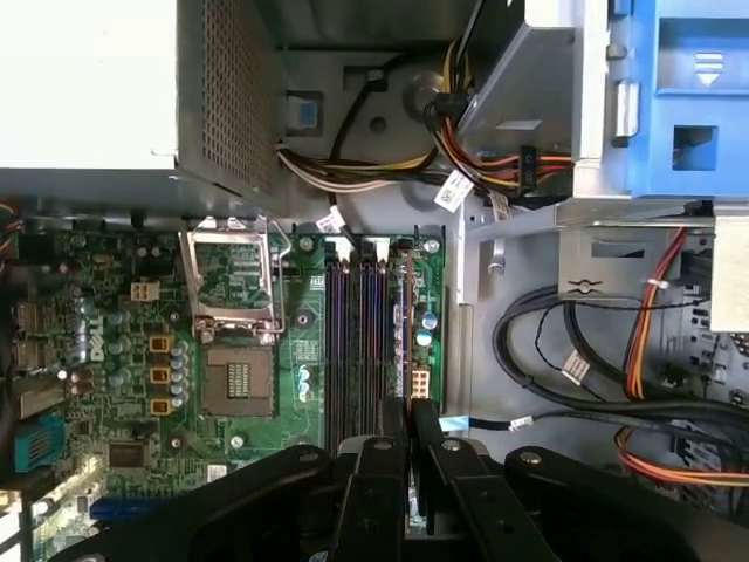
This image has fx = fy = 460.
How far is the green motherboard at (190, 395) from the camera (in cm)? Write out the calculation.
Physical size ≈ 22.8 cm
Opposite edges: (46, 395), (440, 395)
Size in pixels = 440 - 46 = 394 px
Distance = focal length × physical size / size in pixels = 460 × 22.8 / 394 = 26.6 cm
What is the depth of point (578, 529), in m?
0.10
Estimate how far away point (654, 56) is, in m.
0.11
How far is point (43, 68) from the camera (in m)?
0.12
